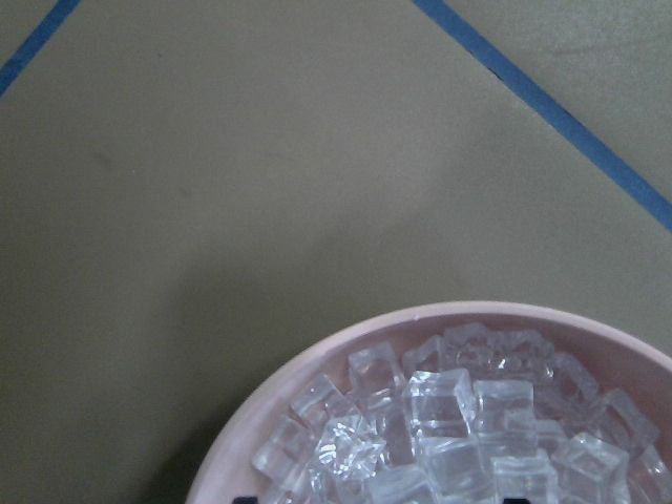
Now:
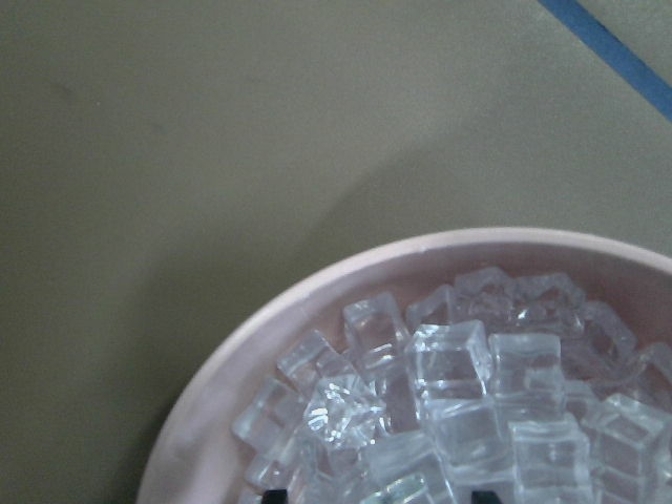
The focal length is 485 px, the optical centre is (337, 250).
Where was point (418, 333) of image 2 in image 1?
[413, 379]
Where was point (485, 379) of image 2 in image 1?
[470, 420]
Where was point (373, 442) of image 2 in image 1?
[374, 474]
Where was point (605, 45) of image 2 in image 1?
[571, 129]
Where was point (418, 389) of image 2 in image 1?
[413, 427]
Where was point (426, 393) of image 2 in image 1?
[420, 431]
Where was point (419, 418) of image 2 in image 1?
[414, 453]
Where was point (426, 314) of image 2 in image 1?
[420, 361]
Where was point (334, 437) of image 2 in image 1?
[342, 470]
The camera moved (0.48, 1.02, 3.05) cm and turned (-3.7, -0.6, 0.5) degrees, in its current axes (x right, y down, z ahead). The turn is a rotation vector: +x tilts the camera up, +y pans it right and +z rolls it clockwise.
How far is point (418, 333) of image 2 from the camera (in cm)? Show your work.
Match in image 1: (413, 379)
Lens distortion: small
Without the rotation = (413, 379) rotated by (3.7, 0.6, -0.5) degrees = (418, 345)
Parallax in y = 345 − 333 = 12 px
Pixels from centre = 345 − 250 = 95 px
Depth = (focal length × move down − pixels from centre × move ahead) / parallax = (485 × 1.02 − 95 × 3.05) / 12 = (494.7 − 289.75) / 12 = 204.95 / 12 = 17.1 cm
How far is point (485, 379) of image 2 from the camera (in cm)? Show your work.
Match in image 1: (470, 420)
Lens distortion: small
Without the rotation = (470, 420) rotated by (3.7, 0.6, -0.5) degrees = (474, 385)
Parallax in x = 474 − 485 = -11 px
Pixels from centre = 474 − 337 = 137 px
Depth = (focal length × move right − pixels from centre × move ahead) / parallax = (485 × 0.48 − 137 × 3.05) / (-11) = (232.8 − 417.85) / (-11) = -185.05 / (-11) = 16.8 cm
